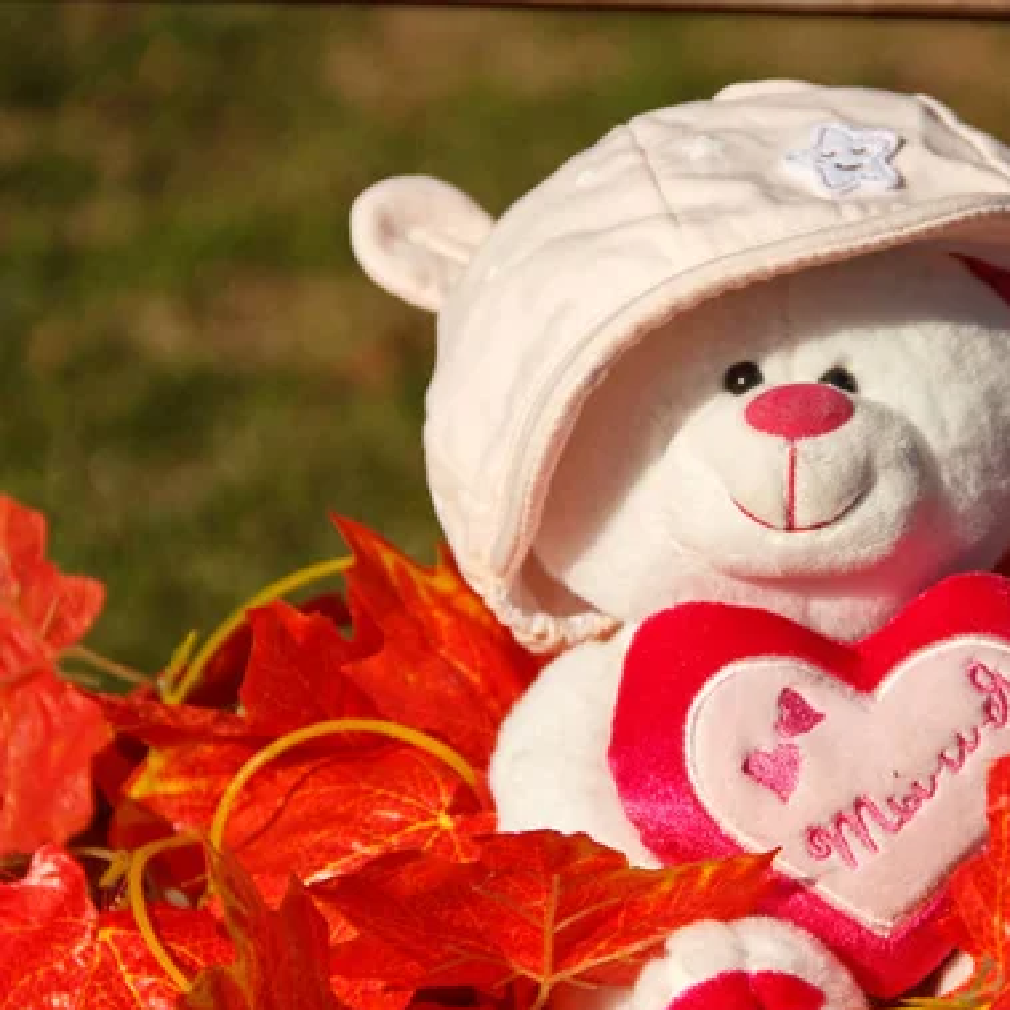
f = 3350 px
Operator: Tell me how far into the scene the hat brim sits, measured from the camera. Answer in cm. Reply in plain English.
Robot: It's roughly 79.5 cm from the lens.
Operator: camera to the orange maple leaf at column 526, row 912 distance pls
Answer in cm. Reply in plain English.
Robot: The orange maple leaf at column 526, row 912 sits about 76.2 cm away.
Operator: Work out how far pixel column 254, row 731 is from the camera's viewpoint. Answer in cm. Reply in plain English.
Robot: Close to 90.2 cm.
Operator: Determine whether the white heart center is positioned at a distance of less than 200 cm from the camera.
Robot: Yes
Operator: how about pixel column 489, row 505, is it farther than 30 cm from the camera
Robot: Yes
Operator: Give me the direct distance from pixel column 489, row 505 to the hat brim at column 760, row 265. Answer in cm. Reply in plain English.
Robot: About 9.7 cm.
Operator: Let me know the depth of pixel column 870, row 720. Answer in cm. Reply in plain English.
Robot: The depth is 81.0 cm.
